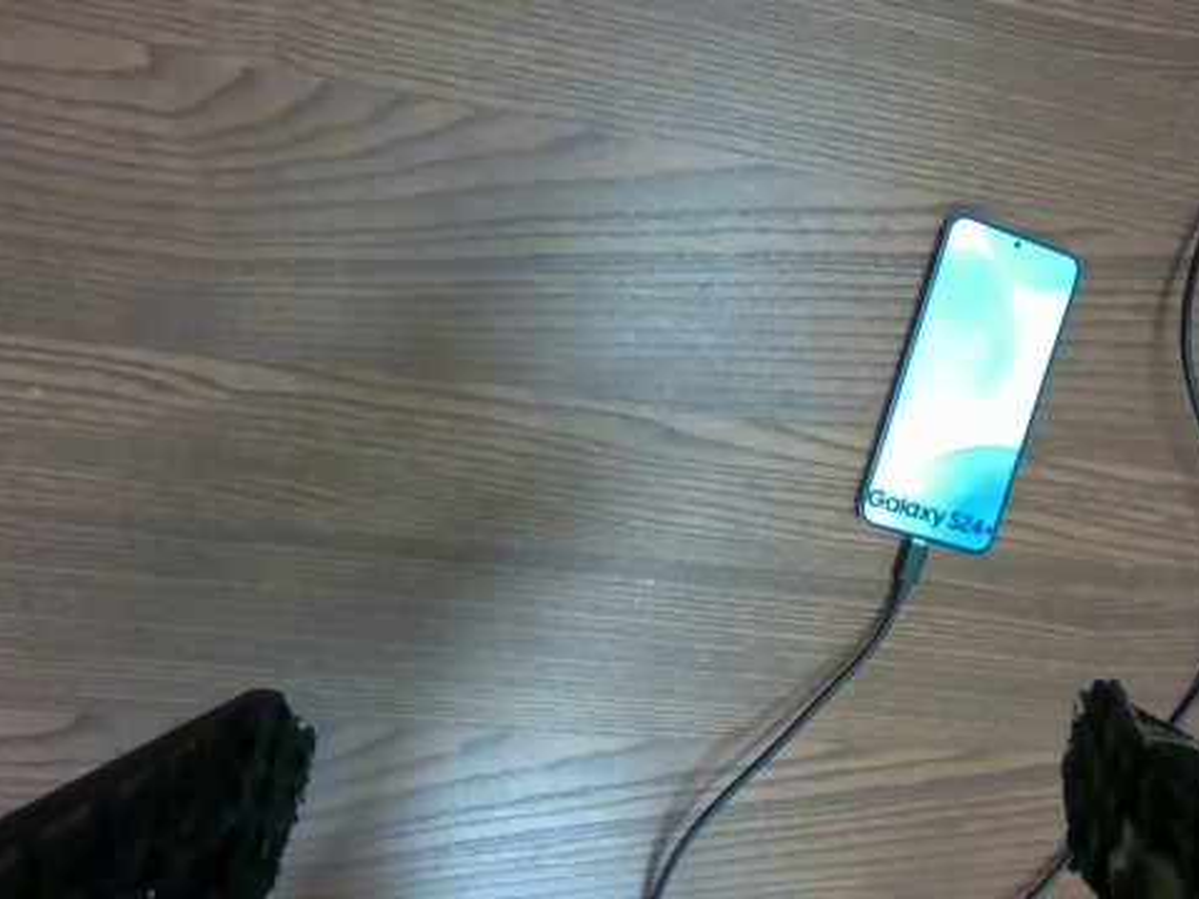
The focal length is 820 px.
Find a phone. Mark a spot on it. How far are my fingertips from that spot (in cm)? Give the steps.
Where the fingertips would meet: pixel (688, 737), depth ~ 9.5 cm
Phone: pixel (1002, 278), depth ~ 39.8 cm
Ahead = object depth - fingertip depth = 39.8 - 9.5 = 30.3 cm
Right of the fingertips ~ 15.1 cm
Down from the fingertips ~ -11.8 cm
Distance = sqrt(ahead**2 + right**2 + down**2) = sqrt(30.3**2 + 15.1**2 + (-11.8)**2) = 35.9 cm
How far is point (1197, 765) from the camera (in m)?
0.077
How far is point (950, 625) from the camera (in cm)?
42.7
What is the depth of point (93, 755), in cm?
35.7
